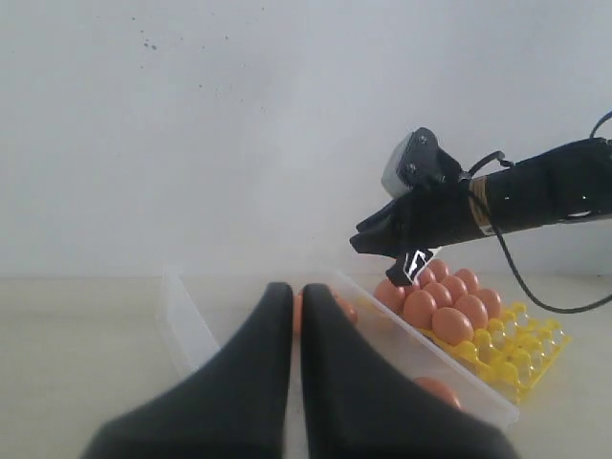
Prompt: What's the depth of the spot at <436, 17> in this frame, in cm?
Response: About 66.2 centimeters.

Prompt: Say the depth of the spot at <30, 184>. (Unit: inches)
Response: That's 22.7 inches.

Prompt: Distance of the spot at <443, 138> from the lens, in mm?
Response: It's roughly 737 millimeters from the lens.

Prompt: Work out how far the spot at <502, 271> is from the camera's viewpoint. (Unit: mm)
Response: That's 879 millimeters.

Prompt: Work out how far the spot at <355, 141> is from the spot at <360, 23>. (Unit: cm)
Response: Estimated: 15.9 centimeters.

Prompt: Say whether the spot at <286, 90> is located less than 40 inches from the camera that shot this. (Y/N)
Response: Y

